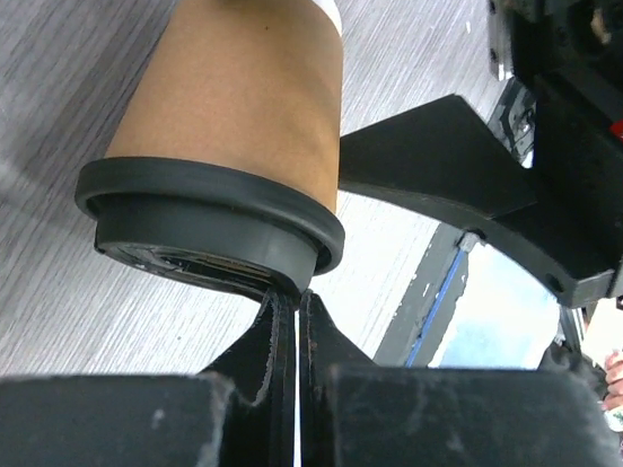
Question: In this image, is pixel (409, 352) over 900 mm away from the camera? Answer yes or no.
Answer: no

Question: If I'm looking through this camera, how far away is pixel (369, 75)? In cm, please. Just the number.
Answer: 27.8

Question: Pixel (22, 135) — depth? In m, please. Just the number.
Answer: 0.151

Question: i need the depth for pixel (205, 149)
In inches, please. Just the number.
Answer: 4.7

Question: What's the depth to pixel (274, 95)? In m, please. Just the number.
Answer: 0.132

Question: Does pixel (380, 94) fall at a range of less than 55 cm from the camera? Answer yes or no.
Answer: yes

